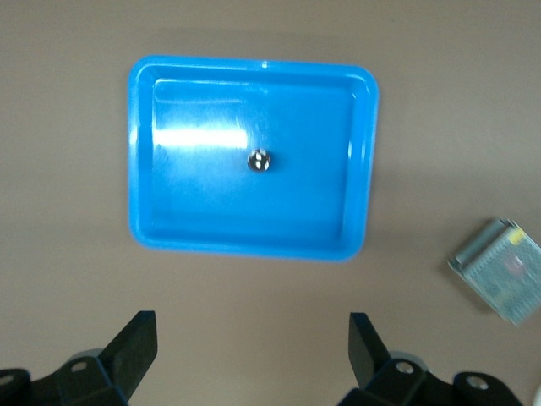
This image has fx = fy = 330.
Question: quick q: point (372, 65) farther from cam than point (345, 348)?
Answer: no

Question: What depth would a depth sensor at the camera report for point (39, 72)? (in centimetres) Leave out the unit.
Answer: 46.0

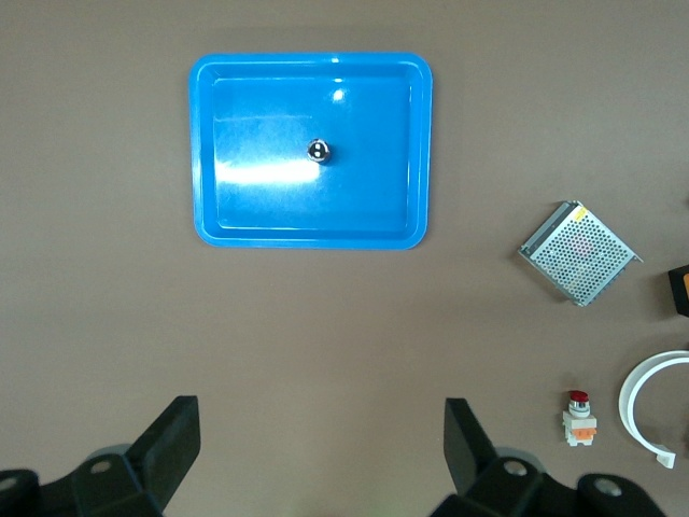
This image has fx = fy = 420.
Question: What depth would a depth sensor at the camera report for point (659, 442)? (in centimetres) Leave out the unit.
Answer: 65.8

